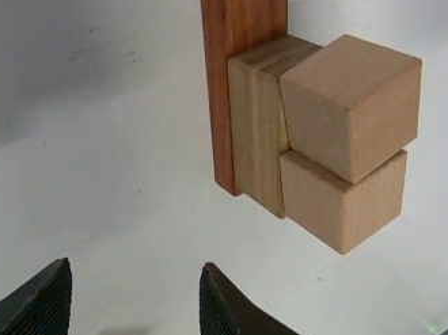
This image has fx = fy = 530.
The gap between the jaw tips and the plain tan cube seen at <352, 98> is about 79 mm.
